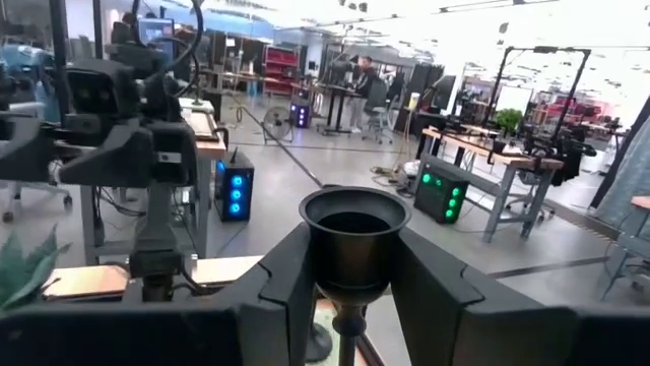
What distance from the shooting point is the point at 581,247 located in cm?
338.6

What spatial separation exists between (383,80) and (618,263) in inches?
157.30

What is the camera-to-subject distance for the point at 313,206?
0.11 meters

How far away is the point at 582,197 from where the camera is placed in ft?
14.15

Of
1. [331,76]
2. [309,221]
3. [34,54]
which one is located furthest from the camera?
[331,76]

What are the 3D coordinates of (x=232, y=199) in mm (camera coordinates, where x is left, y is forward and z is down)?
(754, 2726, 157)

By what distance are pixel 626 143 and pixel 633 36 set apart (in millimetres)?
1233

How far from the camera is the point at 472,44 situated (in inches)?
185.63

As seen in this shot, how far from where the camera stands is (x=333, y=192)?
0.11 metres

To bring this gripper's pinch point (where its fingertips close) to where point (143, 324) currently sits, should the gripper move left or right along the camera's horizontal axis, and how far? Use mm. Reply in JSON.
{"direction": "left", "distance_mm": 29}

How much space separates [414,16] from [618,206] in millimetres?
3653

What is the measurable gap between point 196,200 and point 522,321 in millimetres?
2278

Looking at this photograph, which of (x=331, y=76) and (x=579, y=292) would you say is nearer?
(x=579, y=292)

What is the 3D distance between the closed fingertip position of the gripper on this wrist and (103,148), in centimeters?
25.1

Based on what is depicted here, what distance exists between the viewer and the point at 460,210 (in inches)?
137.96

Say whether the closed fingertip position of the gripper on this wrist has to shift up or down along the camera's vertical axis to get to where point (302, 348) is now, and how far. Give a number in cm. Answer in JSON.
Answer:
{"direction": "down", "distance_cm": 2.2}

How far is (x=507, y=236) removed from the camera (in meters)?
3.38

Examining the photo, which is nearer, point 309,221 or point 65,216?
point 309,221

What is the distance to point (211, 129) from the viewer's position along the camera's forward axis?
2.08 m

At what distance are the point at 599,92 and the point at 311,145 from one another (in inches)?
153.47

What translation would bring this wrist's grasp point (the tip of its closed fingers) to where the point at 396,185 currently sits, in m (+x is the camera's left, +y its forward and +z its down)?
(-0.933, 4.134, 0.042)

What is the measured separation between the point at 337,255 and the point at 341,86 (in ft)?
19.43

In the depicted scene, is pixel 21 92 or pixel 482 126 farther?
pixel 482 126

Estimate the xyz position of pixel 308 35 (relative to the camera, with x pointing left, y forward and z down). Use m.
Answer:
(0.253, 5.555, -2.460)

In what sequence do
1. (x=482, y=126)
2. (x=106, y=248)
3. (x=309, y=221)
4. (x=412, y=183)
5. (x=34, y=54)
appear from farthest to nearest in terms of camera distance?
1. (x=412, y=183)
2. (x=482, y=126)
3. (x=34, y=54)
4. (x=106, y=248)
5. (x=309, y=221)

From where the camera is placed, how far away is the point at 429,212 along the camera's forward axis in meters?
3.58

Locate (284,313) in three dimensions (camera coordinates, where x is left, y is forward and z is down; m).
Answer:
(0.007, 0.060, 0.024)
